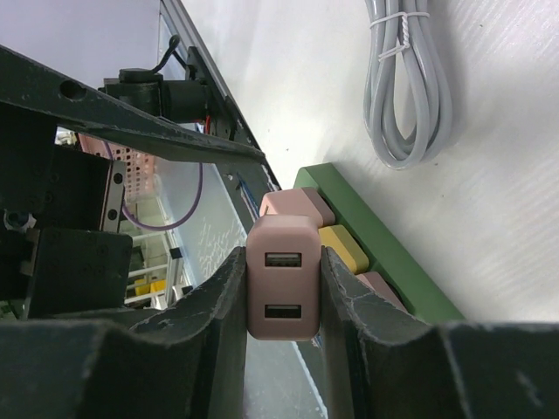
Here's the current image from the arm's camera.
In camera coordinates, the pink USB plug at 284,292 has a depth of 12.8 cm.
From the viewpoint of this photo, the spot at 275,203 is 28.1 cm away.
Comparing the spot at 480,218 with the spot at 71,341, the object at greater depth is the spot at 480,218.
As far as I can tell, the spot at 225,56 is 50.1 cm from the camera.
The range from the camera to the spot at 477,147 is 21.2 cm.
